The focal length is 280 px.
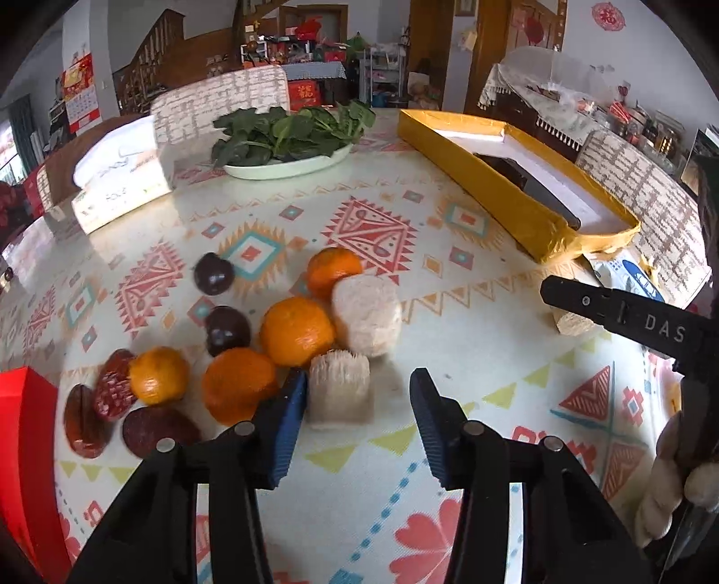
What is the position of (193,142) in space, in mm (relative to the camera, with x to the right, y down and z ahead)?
(-319, -309, 396)

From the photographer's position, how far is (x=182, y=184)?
27.4cm

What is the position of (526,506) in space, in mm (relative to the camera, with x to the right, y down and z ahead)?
(46, 56, 50)

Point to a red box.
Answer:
(23, 449)

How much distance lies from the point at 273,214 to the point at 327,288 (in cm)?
12.0

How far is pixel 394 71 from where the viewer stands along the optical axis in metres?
2.692

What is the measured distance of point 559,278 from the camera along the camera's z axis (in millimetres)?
136

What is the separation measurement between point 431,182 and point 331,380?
0.795 ft

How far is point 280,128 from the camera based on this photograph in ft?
0.798

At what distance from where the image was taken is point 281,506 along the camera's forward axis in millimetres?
94

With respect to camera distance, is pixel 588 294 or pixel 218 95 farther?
pixel 218 95

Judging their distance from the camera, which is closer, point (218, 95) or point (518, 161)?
point (518, 161)

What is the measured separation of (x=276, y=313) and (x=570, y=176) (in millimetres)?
449

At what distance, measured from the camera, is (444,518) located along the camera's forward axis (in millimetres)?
91

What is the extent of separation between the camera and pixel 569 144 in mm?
850

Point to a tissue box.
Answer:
(122, 189)

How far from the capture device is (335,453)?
0.365 ft

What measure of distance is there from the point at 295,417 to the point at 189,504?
53mm

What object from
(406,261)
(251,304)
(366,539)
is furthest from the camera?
(406,261)
